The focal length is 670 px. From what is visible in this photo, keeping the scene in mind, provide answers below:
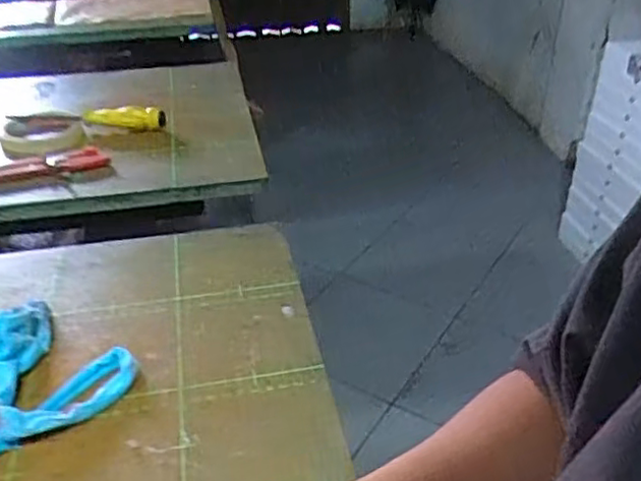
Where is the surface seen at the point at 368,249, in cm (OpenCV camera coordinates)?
(16.2, 3.1, 224.6)

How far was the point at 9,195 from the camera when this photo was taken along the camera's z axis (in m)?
0.687

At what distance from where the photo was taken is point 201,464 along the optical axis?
404 mm

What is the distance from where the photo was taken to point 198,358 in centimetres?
48.2

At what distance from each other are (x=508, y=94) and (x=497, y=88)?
5.7 centimetres

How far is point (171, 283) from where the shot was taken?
55.0 cm

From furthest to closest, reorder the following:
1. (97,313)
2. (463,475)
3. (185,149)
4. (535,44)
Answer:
1. (535,44)
2. (185,149)
3. (97,313)
4. (463,475)

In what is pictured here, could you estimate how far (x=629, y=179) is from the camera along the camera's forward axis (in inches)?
70.53

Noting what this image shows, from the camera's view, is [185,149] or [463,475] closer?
[463,475]

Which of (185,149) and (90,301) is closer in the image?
(90,301)

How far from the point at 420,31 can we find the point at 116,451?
2.369m

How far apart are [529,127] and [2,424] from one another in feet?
8.082

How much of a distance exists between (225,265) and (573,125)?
7.463 feet

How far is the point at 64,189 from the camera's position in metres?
0.693

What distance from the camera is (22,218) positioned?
2.266 ft

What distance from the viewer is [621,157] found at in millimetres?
1768

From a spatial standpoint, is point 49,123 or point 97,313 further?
point 49,123

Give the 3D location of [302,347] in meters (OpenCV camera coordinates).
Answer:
(-0.013, 0.077, 0.485)

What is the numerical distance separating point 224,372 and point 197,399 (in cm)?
2.8

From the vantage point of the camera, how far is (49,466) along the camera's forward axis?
0.403m

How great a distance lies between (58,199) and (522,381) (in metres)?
0.512

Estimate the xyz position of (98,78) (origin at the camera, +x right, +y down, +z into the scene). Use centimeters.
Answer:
(-32.3, -23.5, 96.6)

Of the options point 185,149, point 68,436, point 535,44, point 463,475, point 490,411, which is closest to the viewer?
point 463,475
